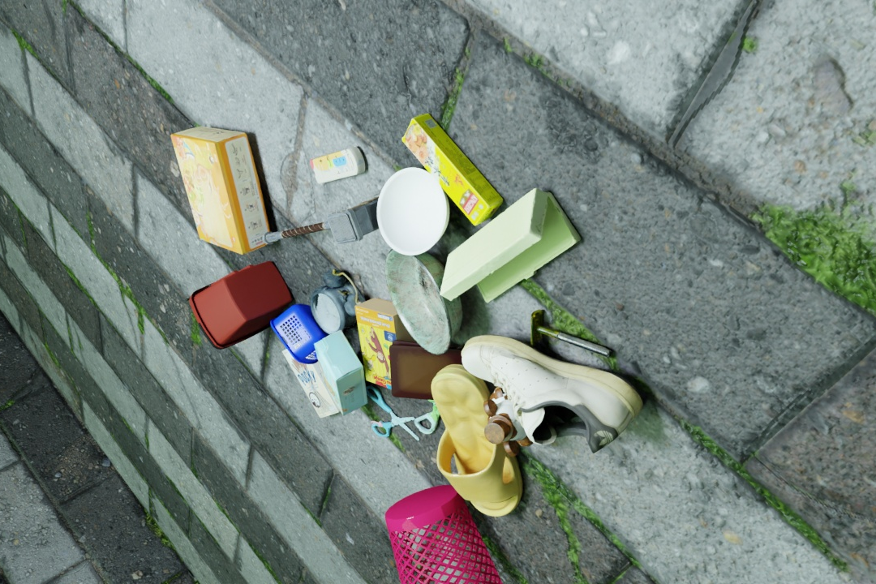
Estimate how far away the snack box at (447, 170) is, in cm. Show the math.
Edge pixels: (410, 121), (492, 216)
Real span across the line of sight ≈ 15.1 cm
Span in the image = √((492 − 410)² + (216 − 121)²) = 125 px
Focal length ≈ 740 px
Depth = focal length × real span / span in the image = 740 × 15.1 / 125 = 89.4 cm
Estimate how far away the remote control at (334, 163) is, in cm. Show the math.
Edge pixels: (313, 173), (364, 158)
Real span across the line of sight ≈ 7.7 cm
Span in the image = √((364 − 313)² + (173 − 158)²) = 53 px
Depth = focal length × real span / span in the image = 740 × 7.7 / 53 = 107.5 cm
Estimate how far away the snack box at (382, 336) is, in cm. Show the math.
Edge pixels: (374, 298), (389, 389)
Real span across the line of sight ≈ 14.1 cm
Span in the image = √((389 − 374)² + (389 − 298)²) = 92 px
Depth = focal length × real span / span in the image = 740 × 14.1 / 92 = 113.4 cm
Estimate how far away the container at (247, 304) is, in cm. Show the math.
Edge pixels: (199, 325), (285, 281)
Real span across the line of sight ≈ 17.7 cm
Span in the image = √((285 − 199)² + (325 − 281)²) = 97 px
Depth = focal length × real span / span in the image = 740 × 17.7 / 97 = 135.0 cm
